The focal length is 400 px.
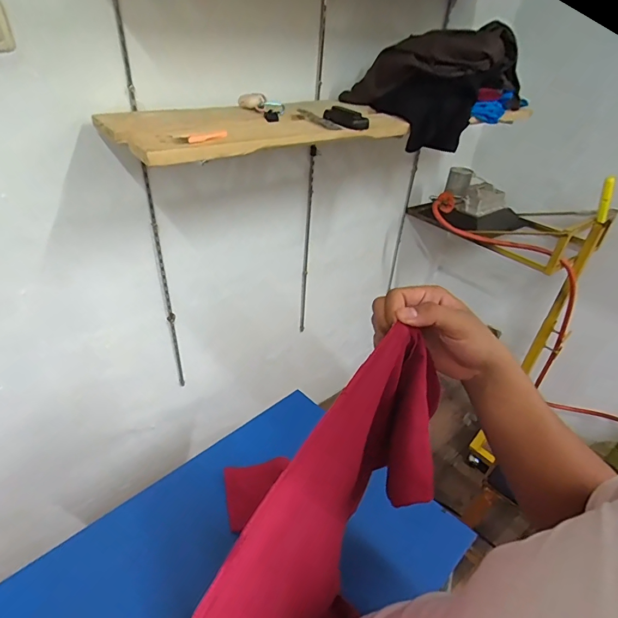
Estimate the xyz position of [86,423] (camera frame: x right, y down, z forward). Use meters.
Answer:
(-0.663, 0.342, 1.199)

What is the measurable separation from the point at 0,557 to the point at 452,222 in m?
1.831

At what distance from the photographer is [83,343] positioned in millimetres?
1054

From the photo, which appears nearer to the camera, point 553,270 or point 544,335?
point 553,270

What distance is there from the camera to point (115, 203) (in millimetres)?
923

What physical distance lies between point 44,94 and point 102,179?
0.595ft

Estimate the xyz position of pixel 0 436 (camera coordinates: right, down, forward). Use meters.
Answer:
(-0.796, 0.330, 1.037)

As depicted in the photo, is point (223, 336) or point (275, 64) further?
point (223, 336)

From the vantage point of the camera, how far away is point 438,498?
5.298 ft

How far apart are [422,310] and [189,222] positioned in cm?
87.5

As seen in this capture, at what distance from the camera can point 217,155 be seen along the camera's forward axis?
678 mm

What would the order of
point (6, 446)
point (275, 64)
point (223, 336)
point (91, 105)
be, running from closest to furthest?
point (91, 105) → point (6, 446) → point (275, 64) → point (223, 336)

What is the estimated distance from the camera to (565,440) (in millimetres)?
423

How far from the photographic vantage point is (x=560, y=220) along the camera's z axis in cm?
151.5

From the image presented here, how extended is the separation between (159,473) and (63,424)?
425 millimetres

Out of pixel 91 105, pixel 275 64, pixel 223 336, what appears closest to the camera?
pixel 91 105

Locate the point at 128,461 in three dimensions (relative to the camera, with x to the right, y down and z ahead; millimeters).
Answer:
(-608, 513, 1354)

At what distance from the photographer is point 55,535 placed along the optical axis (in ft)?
4.224

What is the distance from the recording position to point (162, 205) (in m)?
0.991

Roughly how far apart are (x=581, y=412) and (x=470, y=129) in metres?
1.255

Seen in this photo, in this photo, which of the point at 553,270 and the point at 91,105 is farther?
the point at 553,270

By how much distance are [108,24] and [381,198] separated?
0.955 metres

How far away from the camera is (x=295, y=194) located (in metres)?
1.243
